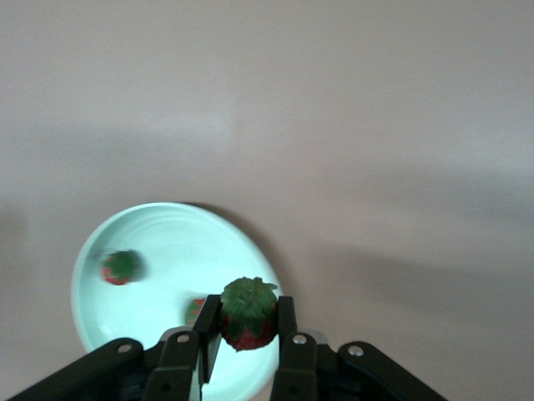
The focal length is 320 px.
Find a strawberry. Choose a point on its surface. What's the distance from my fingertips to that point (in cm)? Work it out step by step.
Where the fingertips would meet: pixel (249, 326), depth ~ 16.4 cm
Strawberry: pixel (249, 309), depth ~ 14.0 cm
Ahead = object depth - fingertip depth = 14.0 - 16.4 = -2.4 cm
Right of the fingertips ~ 0.1 cm
Down from the fingertips ~ -1.7 cm
Distance = sqrt(ahead**2 + right**2 + down**2) = sqrt((-2.4)**2 + 0.1**2 + (-1.7)**2) = 2.9 cm
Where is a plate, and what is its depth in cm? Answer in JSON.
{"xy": [193, 252], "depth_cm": 29.2}
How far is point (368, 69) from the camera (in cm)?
24.9
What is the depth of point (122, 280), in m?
0.29
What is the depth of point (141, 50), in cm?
28.0
